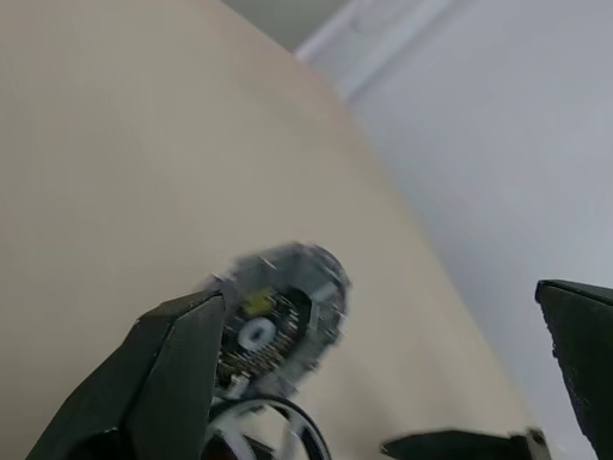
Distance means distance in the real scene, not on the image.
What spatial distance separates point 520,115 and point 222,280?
820 mm

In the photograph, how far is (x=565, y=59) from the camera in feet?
2.639

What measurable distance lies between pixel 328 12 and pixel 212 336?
0.996 meters

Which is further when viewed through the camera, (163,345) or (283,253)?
(283,253)

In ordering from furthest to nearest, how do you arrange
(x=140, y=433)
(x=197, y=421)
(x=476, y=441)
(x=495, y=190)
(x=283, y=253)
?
1. (x=495, y=190)
2. (x=476, y=441)
3. (x=283, y=253)
4. (x=197, y=421)
5. (x=140, y=433)

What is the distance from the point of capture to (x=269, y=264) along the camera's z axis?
0.532ft

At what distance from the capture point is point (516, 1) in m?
0.854

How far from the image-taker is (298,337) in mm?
191

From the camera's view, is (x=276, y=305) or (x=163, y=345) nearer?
(x=163, y=345)

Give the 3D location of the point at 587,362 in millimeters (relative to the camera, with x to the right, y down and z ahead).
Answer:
(50, 24, 81)

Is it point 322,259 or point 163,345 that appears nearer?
point 163,345

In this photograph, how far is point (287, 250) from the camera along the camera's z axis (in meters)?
0.166

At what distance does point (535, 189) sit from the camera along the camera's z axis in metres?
0.797

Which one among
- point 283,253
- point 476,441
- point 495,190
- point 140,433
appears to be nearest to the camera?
point 140,433

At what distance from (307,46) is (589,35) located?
536 millimetres

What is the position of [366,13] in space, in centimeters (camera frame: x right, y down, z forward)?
(12.1, -43.8, 96.3)

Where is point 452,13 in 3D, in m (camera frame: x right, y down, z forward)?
(0.280, -0.416, 0.904)

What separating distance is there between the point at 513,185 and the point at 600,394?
81.1 cm

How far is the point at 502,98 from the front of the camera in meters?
0.845

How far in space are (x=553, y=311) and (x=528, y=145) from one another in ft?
2.658

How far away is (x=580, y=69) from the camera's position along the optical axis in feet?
2.601

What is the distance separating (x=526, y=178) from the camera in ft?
2.648

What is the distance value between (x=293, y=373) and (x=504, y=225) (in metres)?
0.714
